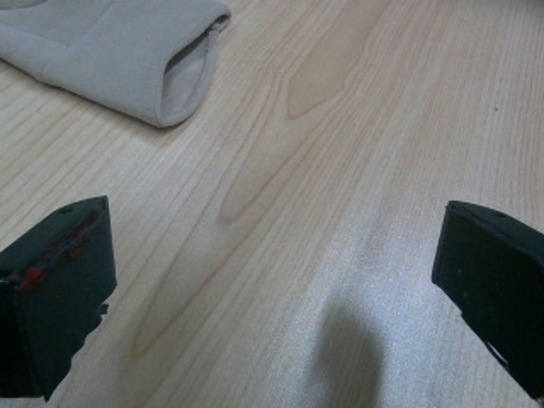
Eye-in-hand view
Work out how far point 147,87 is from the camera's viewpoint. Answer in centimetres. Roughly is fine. 15 centimetres
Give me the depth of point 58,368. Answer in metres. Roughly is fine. 0.06 metres
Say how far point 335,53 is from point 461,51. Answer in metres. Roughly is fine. 0.07 metres
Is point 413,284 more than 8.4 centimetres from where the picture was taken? Yes
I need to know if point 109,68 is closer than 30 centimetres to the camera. Yes
